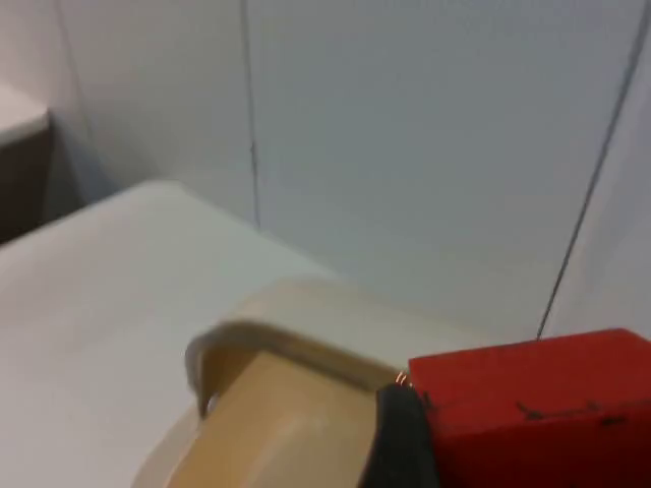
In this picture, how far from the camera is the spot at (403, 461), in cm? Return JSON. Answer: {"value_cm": 8.1}
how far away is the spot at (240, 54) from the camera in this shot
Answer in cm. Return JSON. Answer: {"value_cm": 70.7}
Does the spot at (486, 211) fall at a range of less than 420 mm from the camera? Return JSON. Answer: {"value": false}
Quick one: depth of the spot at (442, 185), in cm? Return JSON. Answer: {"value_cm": 61.4}
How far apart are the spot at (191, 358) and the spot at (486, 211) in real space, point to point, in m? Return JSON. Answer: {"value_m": 0.324}
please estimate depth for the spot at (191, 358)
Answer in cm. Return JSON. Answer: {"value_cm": 41.7}
